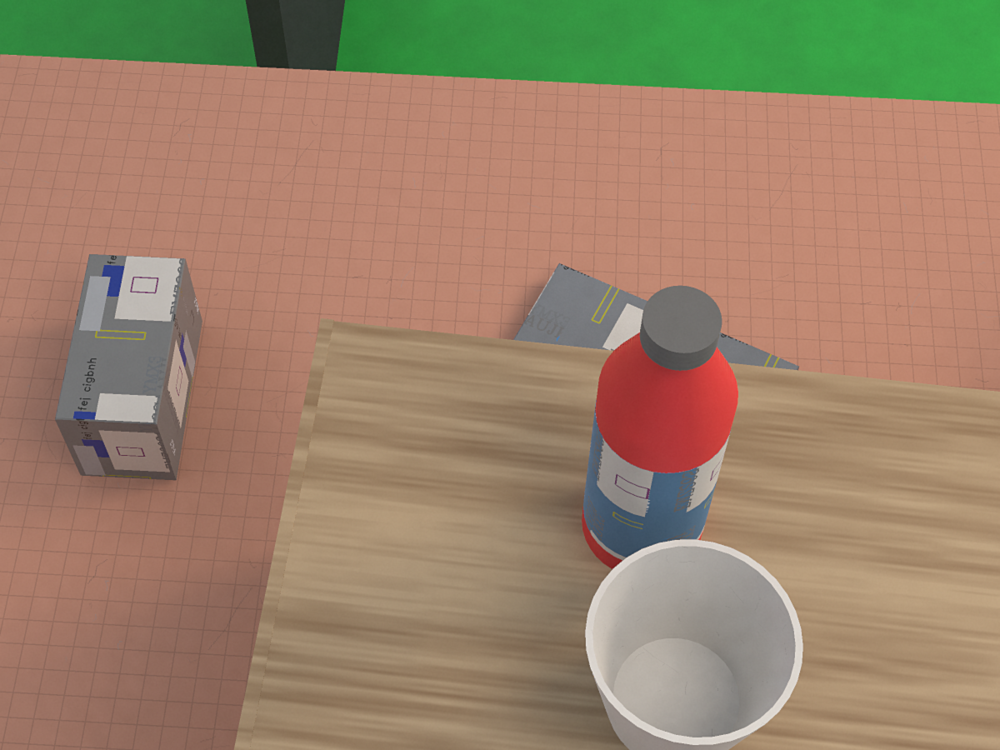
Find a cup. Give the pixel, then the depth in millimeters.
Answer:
(692,647), 755 millimeters

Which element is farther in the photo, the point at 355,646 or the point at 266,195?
the point at 266,195

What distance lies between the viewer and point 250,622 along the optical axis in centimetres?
104.1

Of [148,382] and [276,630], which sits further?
[148,382]

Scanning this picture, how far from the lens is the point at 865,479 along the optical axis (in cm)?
80.2

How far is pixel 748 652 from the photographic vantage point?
0.729 metres

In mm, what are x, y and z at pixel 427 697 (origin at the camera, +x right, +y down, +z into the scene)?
(-32, 143, 746)

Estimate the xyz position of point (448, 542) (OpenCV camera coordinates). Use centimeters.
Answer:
(-2.4, 7.8, 78.4)

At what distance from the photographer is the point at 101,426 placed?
102.8 centimetres

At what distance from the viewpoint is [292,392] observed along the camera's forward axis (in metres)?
1.123

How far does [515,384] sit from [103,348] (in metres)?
0.338

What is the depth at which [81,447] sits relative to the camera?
1.055 m

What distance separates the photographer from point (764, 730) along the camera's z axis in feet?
2.428

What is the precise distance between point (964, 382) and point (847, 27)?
1379 mm

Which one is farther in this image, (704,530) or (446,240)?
(446,240)

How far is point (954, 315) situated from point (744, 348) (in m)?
0.158

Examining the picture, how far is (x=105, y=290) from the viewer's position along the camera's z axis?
1069 millimetres

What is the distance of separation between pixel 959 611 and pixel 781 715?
99 millimetres
